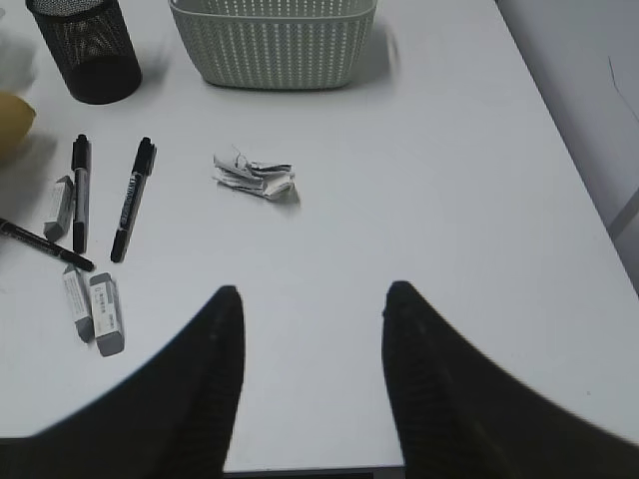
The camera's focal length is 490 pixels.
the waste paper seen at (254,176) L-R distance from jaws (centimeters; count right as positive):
-4.7
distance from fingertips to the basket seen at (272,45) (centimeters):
38.6
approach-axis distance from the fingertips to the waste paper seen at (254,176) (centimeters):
28.9
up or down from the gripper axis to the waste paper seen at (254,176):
down
